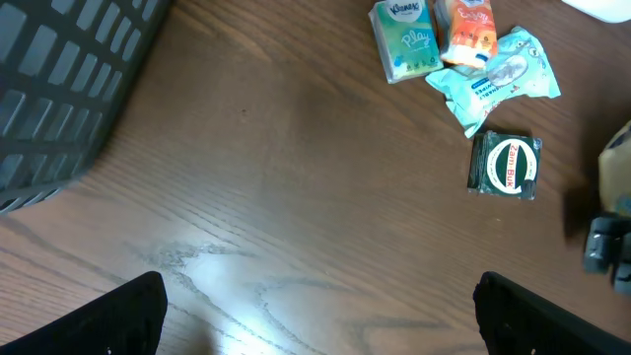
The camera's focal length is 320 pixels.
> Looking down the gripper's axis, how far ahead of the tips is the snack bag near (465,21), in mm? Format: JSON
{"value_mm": 251}
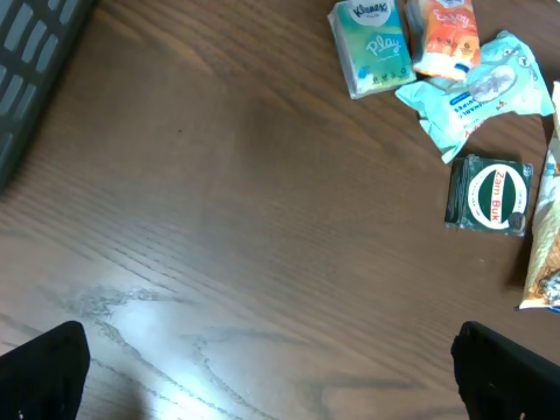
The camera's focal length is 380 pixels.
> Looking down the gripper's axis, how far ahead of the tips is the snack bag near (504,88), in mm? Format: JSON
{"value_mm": 248}
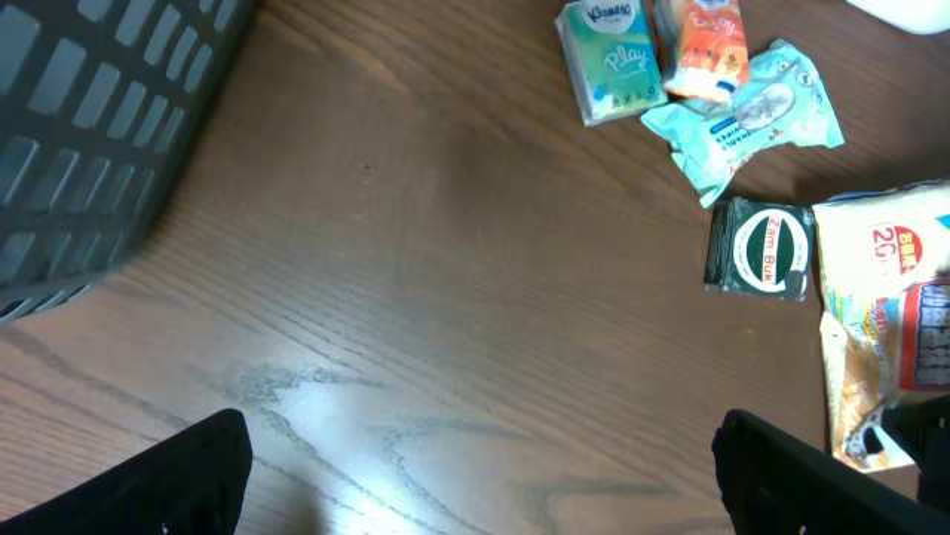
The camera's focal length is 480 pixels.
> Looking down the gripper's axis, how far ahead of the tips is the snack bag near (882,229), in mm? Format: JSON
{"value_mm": 243}
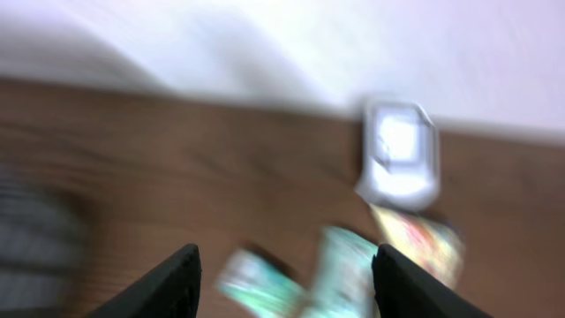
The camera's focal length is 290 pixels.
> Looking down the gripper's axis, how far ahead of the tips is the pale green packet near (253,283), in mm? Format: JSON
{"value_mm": 164}
